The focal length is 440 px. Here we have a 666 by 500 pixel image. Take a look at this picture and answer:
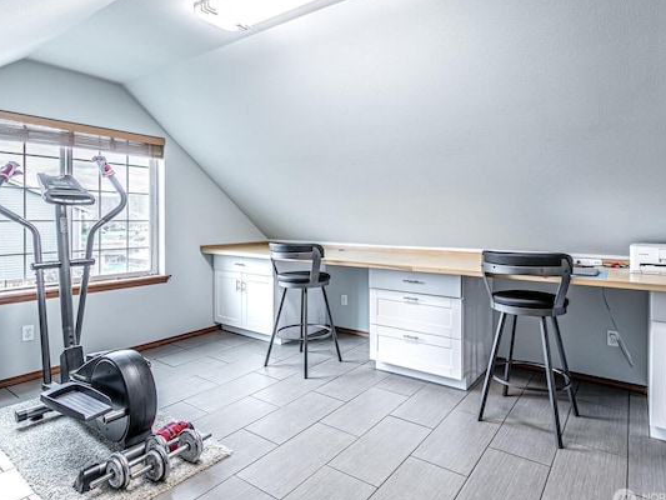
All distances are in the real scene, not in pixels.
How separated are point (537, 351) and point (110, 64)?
393cm

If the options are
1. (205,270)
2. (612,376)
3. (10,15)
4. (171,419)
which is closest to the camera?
(10,15)

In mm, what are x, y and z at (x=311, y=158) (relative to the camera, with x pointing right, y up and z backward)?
(-174, 744, -3560)

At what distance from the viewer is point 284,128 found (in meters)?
3.39

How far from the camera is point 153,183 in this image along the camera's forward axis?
13.5ft

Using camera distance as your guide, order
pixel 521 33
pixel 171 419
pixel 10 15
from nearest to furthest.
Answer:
pixel 10 15 → pixel 521 33 → pixel 171 419

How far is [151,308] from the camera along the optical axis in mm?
3993

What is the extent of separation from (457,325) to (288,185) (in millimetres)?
1966

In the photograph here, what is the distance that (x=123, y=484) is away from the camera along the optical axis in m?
1.91

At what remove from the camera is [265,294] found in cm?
402

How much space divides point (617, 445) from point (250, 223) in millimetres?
3843

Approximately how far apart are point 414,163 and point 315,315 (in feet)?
6.12

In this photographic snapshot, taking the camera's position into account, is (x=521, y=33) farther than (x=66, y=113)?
No

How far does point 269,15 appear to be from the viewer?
7.42ft

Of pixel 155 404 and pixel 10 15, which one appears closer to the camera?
pixel 10 15

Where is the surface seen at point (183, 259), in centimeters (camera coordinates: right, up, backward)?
(-146, -9, -426)

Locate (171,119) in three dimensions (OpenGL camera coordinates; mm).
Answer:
(-1442, 1167, -3914)

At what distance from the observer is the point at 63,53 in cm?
305

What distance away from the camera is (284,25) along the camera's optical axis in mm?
2560

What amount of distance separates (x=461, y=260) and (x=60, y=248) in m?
2.78

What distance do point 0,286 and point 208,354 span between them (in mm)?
1603

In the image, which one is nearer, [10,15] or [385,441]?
[10,15]

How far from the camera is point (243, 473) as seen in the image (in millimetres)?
2060
